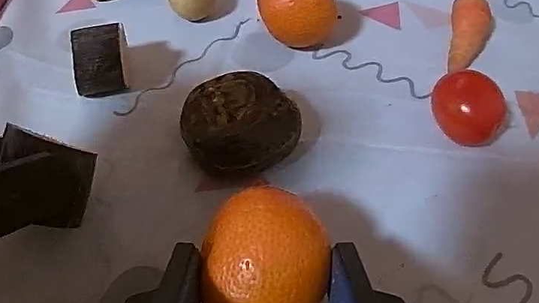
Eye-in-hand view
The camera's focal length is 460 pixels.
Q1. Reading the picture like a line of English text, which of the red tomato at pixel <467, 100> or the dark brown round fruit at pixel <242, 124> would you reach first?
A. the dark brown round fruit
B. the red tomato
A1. A.

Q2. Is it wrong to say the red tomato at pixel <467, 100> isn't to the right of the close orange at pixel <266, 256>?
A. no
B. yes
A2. B.

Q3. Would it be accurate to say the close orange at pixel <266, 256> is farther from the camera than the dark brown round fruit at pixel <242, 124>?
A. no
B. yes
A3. A.

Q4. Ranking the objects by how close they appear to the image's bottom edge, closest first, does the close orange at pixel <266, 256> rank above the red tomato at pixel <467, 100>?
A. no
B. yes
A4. B.

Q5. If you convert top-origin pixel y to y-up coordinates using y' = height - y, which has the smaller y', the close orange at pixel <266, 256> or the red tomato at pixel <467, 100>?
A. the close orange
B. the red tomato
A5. A.

